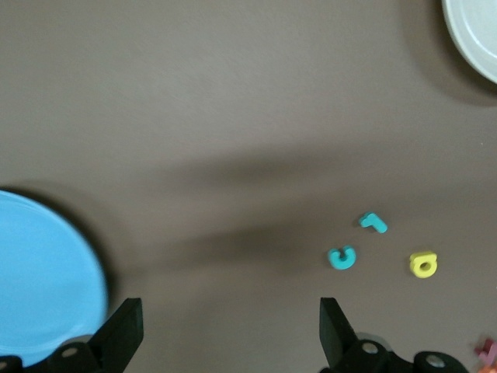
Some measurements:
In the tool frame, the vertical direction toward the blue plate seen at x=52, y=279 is down.
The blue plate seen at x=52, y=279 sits 0.226 m from the gripper's fingertips.
